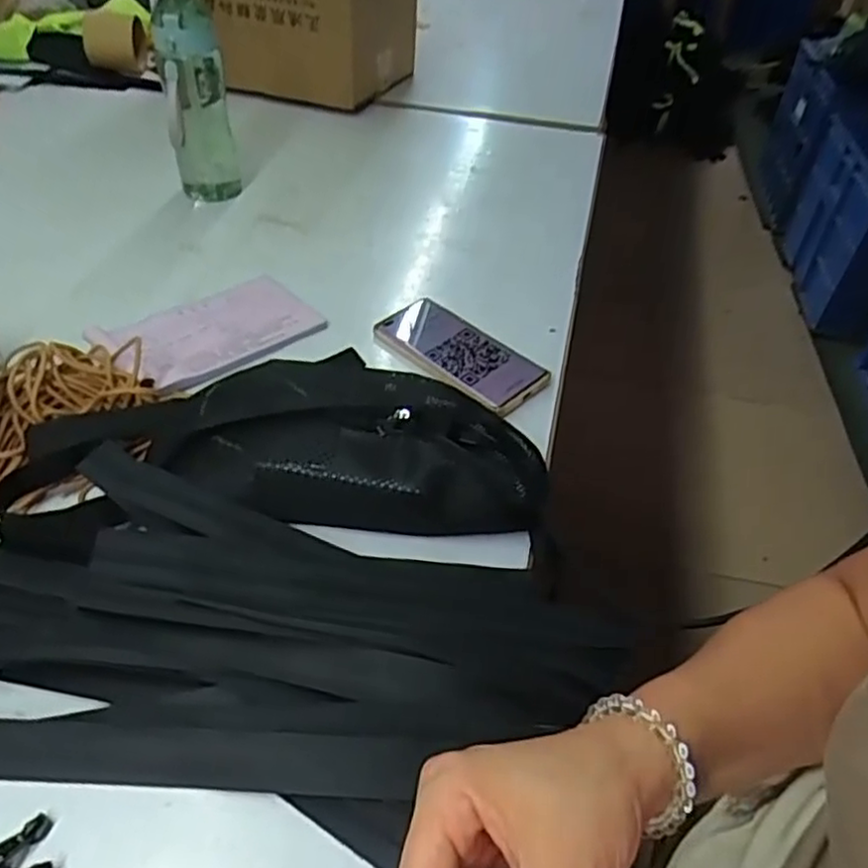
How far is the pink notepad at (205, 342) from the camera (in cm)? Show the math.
Edge pixels: (86, 337), (326, 322)
Physical span across the view ≈ 23.1 cm
Span in the image = √((326 − 86)² + (337 − 322)²) = 240 px
Focal length ≈ 690 px
Distance from the camera = focal length × physical span / span in the image = 690 × 23.1 / 240 = 66.4 cm
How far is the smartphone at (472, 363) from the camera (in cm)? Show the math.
Edge pixels: (393, 313), (531, 396)
Physical span across the view ≈ 15.4 cm
Span in the image = √((531 − 393)² + (396 − 313)²) = 161 px
Distance from the camera = focal length × physical span / span in the image = 690 × 15.4 / 161 = 66.0 cm
